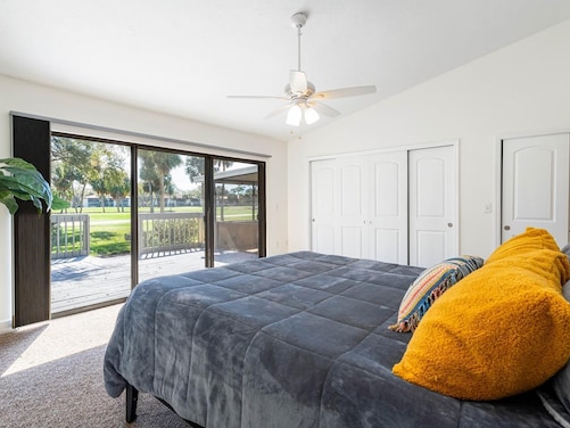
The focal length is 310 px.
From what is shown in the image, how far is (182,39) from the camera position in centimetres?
244

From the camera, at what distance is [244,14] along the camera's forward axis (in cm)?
224

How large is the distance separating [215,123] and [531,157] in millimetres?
3808

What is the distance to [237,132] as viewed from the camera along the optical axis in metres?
4.71

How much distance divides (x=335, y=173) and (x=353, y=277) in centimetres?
316

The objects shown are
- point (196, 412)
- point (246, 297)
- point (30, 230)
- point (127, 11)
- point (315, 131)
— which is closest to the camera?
point (196, 412)

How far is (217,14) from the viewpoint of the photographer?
221cm

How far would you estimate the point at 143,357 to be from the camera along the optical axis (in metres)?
1.58

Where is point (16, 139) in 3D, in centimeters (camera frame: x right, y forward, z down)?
(-247, 271, -69)

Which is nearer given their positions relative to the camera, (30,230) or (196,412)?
(196,412)

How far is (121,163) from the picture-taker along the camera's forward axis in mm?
3525

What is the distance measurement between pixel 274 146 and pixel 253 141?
0.52 meters

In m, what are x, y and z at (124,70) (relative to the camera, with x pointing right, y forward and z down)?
(-1.48, 2.74, -1.33)

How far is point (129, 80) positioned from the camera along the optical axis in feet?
9.55

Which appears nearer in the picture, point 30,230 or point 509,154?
point 30,230

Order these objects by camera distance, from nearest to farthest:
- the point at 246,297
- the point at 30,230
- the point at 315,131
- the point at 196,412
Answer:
the point at 196,412 → the point at 246,297 → the point at 30,230 → the point at 315,131

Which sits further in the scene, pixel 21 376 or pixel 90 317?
pixel 90 317

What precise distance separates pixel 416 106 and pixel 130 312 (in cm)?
404

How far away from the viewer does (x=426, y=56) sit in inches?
130

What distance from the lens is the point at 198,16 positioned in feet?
7.23

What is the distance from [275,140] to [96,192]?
9.86 ft

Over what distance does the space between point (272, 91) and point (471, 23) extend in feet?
6.54

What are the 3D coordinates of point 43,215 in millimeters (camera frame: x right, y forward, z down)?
(-2333, 2877, 13)
